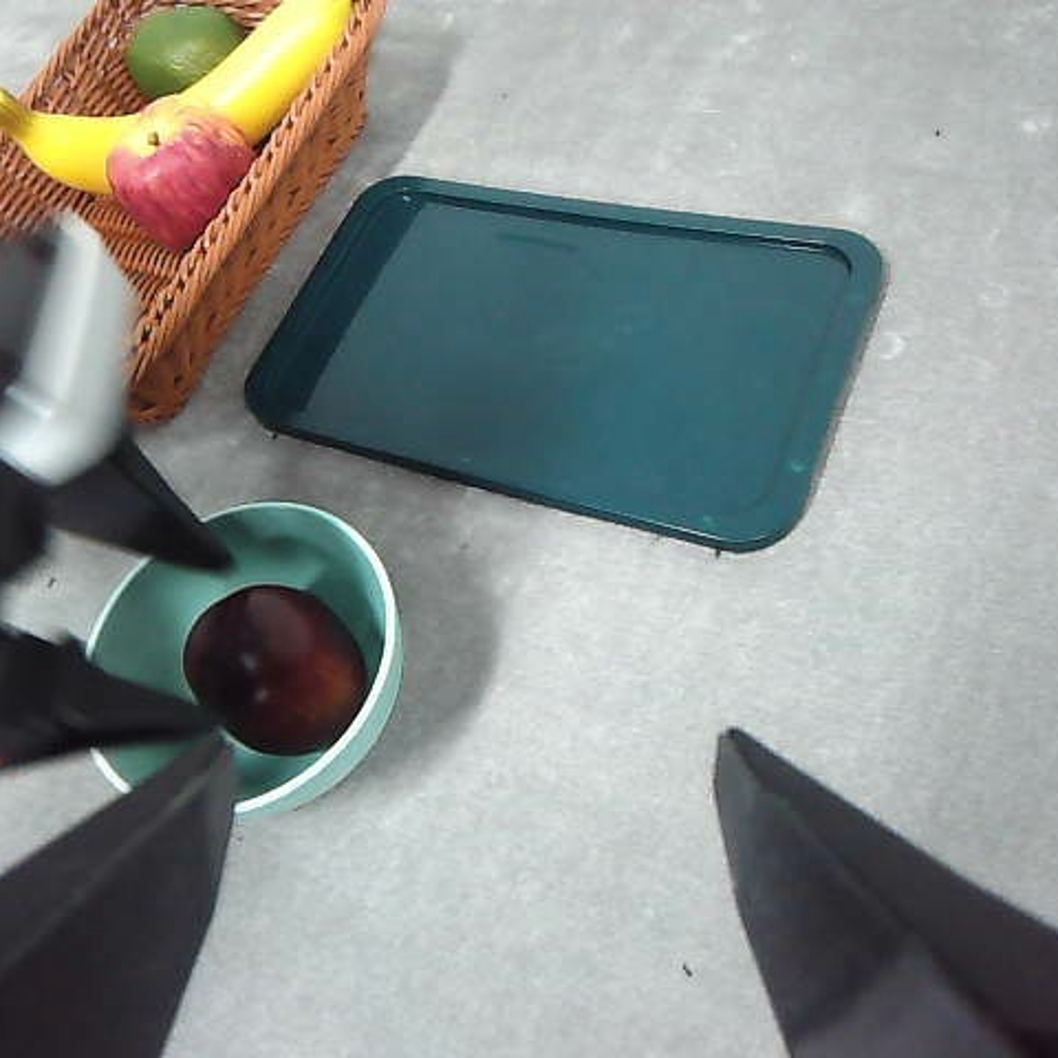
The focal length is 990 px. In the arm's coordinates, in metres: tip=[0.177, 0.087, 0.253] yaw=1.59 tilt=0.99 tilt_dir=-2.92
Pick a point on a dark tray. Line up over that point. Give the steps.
Dark tray: pixel (578, 351)
Spot straight below the gripper: (691, 1024)
Offset right in the image ≈ -0.017 m
Offset up in the image ≈ 0.271 m
Image right, in the arm's axes = (cos(yaw), sin(yaw)) = (cos(1.59), sin(1.59)) = (-0.019, 1.000)
Image up, in the arm's axes = (-sin(yaw), cos(yaw)) = (-1.000, -0.019)
Move = offset right × image right + offset up × image up = -0.017 × (-0.019, 1.000) + 0.271 × (-1.000, -0.019) = (-0.271, -0.022) m
Goal = tip + move = (0.177, 0.087) + (-0.271, -0.022) = (-0.094, 0.065) m
Distance to move = √((-0.271)² + (-0.022)²) = 0.272 m
Lined up before moving (within 0.02 m)? 0.272 ≥ 0.02, so no
